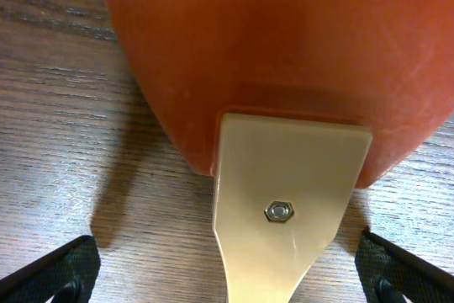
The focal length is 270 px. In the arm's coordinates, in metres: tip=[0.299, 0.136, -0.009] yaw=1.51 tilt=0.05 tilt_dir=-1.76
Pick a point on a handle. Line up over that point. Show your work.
Handle: pixel (283, 220)
Spot straight below the gripper: (226, 248)
Error right in the picture ~ 0.016 m
Error up in the picture ~ 0.025 m
Picture right, in the arm's axes = (cos(yaw), sin(yaw)) = (cos(1.51), sin(1.51)) = (0.061, 0.998)
Picture up, in the arm's axes = (-sin(yaw), cos(yaw)) = (-0.998, 0.061)
Move = error right * picture right + error up * picture up = 0.016 * (0.061, 0.998) + 0.025 * (-0.998, 0.061) = (-0.024, 0.017) m
Goal = tip + move = (0.299, 0.136) + (-0.024, 0.017) = (0.275, 0.153) m
Distance to move = sqrt((-0.024)**2 + 0.017**2) = 0.029 m
Lined up to begin with (within 0.02 m)? 0.029 >= 0.02, so no
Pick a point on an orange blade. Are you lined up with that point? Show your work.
Orange blade: pixel (296, 59)
Spot straight below the gripper: (226, 248)
Error right in the picture ~ 0.015 m
Error up in the picture ~ 0.065 m
Picture right, in the arm's axes = (cos(yaw), sin(yaw)) = (cos(1.51), sin(1.51)) = (0.061, 0.998)
Picture up, in the arm's axes = (-sin(yaw), cos(yaw)) = (-0.998, 0.061)
Move = error right * picture right + error up * picture up = 0.015 * (0.061, 0.998) + 0.065 * (-0.998, 0.061) = (-0.064, 0.019) m
Goal = tip + move = (0.299, 0.136) + (-0.064, 0.019) = (0.235, 0.155) m
Distance to move = sqrt((-0.064)**2 + 0.019**2) = 0.067 m
Lined up (within 0.02 m)? 0.067 >= 0.02, so no
